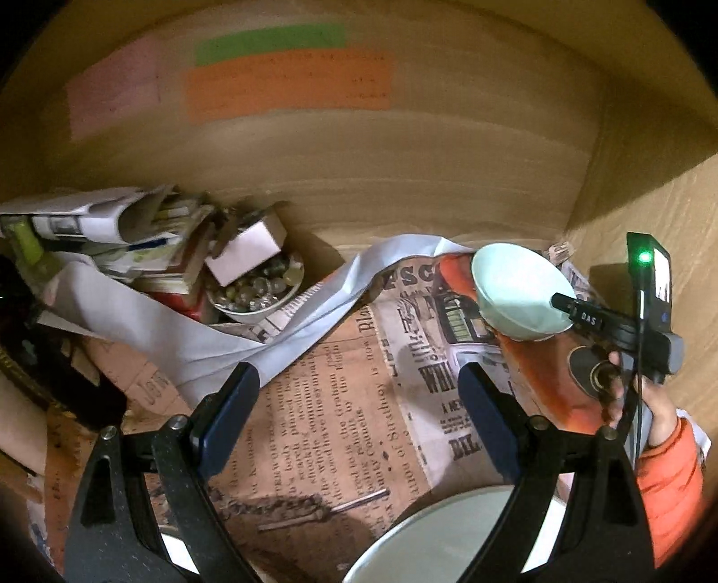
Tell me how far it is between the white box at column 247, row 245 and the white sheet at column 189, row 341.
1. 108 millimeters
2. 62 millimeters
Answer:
1
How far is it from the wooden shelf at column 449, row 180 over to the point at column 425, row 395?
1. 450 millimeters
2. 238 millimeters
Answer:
2
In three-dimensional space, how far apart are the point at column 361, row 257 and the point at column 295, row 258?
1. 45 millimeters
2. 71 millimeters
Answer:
2
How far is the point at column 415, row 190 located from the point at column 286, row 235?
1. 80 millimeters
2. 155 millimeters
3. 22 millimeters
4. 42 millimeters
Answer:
2
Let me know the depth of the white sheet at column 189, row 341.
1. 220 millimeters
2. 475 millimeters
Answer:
1
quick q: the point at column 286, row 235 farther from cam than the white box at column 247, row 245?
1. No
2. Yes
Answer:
2
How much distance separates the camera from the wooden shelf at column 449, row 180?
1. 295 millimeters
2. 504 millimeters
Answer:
1
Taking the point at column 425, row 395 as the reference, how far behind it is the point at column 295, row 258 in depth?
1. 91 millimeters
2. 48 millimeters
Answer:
2
